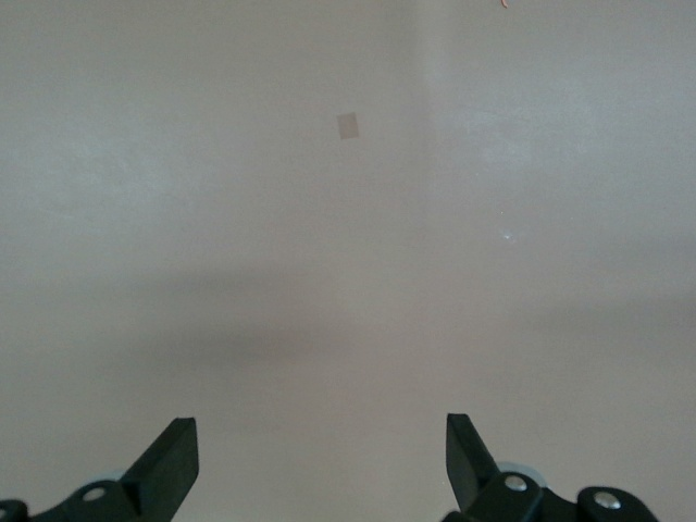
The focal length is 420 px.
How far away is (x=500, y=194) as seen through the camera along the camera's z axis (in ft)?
1.73

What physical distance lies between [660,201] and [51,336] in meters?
0.83

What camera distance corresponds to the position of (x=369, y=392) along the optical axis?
57.9 centimetres

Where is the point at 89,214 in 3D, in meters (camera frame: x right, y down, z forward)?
(-0.346, -0.067, 0.553)

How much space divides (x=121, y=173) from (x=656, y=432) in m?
0.79

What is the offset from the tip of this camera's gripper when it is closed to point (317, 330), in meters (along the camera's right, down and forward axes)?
(-0.036, 0.024, 0.403)

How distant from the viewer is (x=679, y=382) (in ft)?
1.83

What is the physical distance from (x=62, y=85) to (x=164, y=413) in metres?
0.46

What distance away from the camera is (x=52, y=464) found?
0.62 m

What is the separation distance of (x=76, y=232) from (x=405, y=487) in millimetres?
575

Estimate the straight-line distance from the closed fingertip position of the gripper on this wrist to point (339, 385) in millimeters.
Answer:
427

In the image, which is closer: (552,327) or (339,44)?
(339,44)

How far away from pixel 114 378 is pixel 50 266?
6.95 inches

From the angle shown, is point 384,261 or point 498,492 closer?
point 498,492

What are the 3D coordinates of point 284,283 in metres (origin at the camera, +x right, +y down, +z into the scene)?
(-0.088, 0.023, 0.558)

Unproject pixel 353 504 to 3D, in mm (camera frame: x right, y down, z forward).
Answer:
(4, 347, 609)

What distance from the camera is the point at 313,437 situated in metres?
0.59

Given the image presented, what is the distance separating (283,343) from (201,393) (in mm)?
140

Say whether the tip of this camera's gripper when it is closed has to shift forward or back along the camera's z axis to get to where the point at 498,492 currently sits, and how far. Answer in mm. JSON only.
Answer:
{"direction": "back", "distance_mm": 62}

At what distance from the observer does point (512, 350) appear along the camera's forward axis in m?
0.56

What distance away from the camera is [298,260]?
1.811 ft

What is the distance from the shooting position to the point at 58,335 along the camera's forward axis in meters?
0.58

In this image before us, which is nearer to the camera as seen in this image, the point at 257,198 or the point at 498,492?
the point at 498,492

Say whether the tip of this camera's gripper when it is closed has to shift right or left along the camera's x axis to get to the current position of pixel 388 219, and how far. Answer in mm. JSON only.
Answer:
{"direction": "right", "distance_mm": 58}

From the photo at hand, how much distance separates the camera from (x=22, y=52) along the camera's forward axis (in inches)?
20.53
